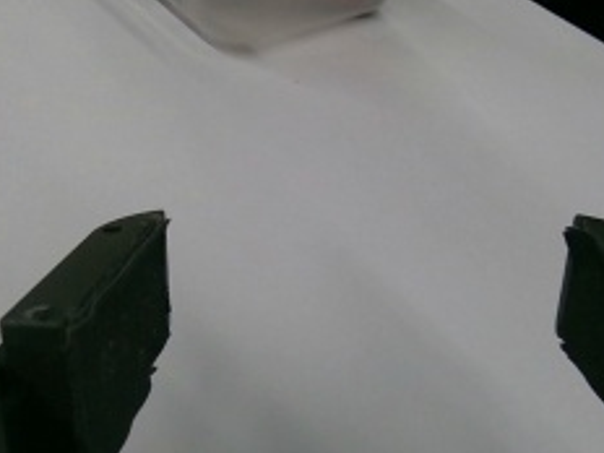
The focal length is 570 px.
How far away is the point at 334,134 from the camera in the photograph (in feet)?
0.82

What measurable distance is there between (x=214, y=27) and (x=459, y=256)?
152mm

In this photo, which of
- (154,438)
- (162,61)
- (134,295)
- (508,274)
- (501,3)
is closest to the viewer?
(134,295)

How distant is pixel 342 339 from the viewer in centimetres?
18.2

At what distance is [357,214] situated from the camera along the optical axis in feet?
0.72

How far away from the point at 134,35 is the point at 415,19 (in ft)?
0.57

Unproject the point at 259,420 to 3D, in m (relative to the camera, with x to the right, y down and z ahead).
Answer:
(-0.012, 0.053, 0.158)

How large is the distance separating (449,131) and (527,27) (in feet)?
0.54

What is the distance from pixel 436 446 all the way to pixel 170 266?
0.320ft

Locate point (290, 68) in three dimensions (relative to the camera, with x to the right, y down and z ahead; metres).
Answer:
(-0.006, -0.077, 0.274)

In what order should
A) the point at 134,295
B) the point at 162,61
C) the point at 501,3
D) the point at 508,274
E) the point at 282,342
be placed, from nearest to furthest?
the point at 134,295 → the point at 282,342 → the point at 508,274 → the point at 162,61 → the point at 501,3

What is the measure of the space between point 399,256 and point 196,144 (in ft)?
0.30

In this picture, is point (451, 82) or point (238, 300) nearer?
point (238, 300)

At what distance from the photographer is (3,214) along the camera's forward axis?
0.18m

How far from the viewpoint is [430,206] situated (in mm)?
233

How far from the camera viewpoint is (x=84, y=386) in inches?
2.71

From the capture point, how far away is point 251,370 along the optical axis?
167mm

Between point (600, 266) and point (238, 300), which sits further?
point (238, 300)

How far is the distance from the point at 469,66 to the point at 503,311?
0.562ft

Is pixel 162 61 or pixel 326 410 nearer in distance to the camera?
pixel 326 410

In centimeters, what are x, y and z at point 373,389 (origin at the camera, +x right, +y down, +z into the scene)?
(2.2, 4.9, 17.3)

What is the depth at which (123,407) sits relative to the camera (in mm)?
80

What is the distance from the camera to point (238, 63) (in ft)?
0.88
